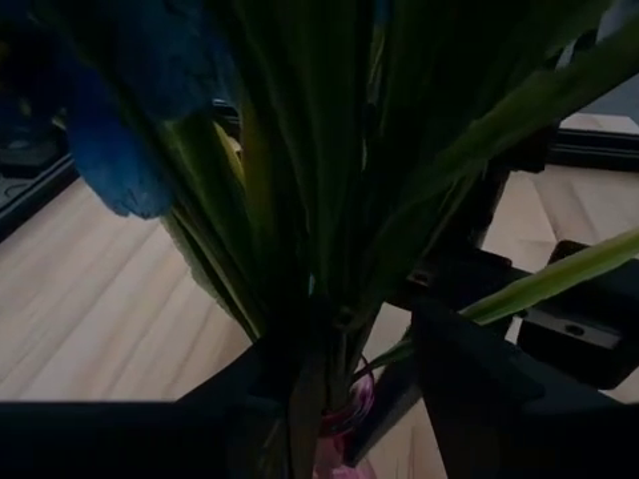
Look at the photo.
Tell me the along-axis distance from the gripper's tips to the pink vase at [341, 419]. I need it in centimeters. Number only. 1.3
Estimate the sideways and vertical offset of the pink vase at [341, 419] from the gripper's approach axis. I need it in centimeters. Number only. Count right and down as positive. -0.8, 4.4
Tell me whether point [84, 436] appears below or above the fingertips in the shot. below
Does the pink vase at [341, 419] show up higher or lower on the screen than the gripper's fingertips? lower
